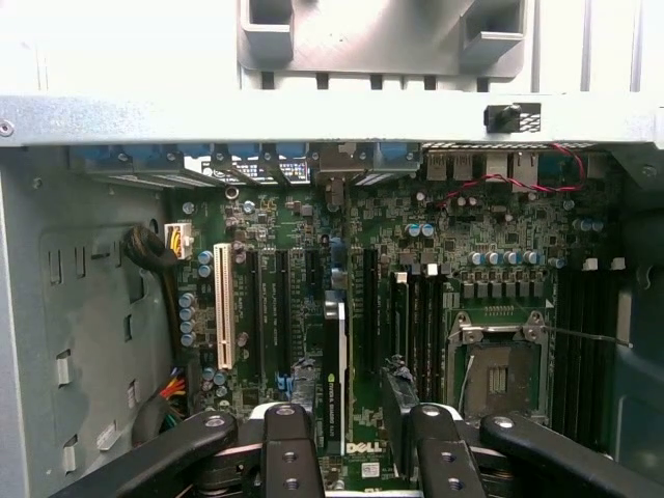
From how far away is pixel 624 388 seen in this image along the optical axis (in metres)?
0.299

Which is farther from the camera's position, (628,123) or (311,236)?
(311,236)

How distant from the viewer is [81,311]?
0.184 m

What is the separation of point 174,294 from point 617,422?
1.116 feet

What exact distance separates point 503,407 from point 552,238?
131 millimetres

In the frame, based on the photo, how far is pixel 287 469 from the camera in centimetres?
7.9

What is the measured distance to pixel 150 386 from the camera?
25.7 cm

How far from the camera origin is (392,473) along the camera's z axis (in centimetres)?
30.7

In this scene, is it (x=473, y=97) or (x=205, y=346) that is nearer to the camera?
(x=473, y=97)

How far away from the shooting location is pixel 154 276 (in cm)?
26.7

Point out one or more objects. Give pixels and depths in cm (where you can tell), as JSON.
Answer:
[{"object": "open CPU socket", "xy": [498, 379], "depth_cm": 30.2}, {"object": "gpu", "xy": [334, 385]}, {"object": "motherboard", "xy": [312, 222], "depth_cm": 28.7}]

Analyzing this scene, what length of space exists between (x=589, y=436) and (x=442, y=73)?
11.59 inches

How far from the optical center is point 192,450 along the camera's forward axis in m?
0.086

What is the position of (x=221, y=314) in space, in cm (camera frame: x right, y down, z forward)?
(-7.4, 4.1, 27.7)

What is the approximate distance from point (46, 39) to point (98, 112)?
0.721 feet

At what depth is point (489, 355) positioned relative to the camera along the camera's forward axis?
0.300 m

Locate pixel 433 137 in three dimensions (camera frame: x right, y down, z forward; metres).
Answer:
(0.034, -0.039, 0.137)
